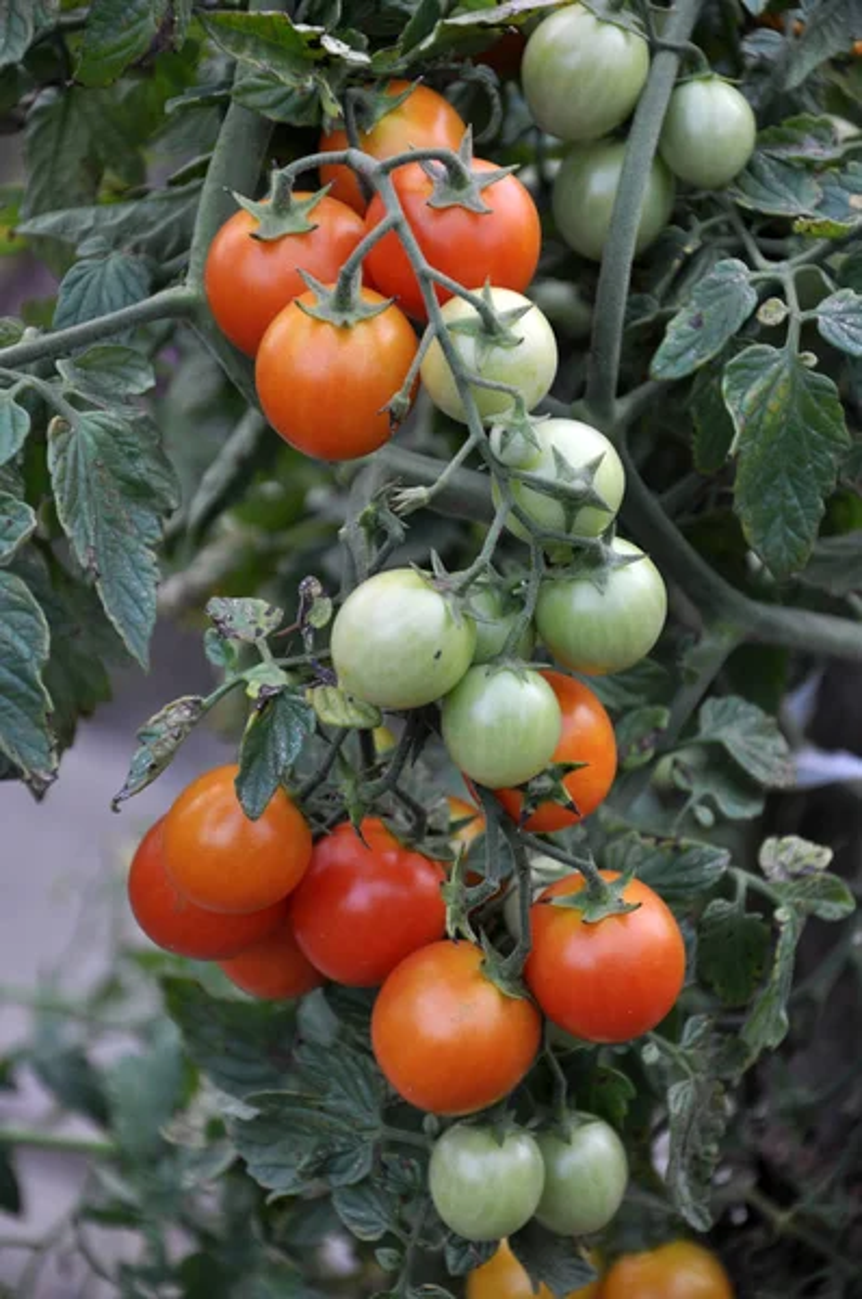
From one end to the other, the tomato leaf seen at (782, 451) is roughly 4.5 cm.
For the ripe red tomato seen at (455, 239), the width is 3.3 cm.
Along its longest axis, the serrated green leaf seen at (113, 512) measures 5.0 cm.
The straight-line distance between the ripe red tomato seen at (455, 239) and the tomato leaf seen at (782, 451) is 8.1 cm.
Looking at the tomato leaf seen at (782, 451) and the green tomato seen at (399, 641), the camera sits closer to the green tomato.
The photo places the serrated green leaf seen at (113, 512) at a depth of 43.4 cm.
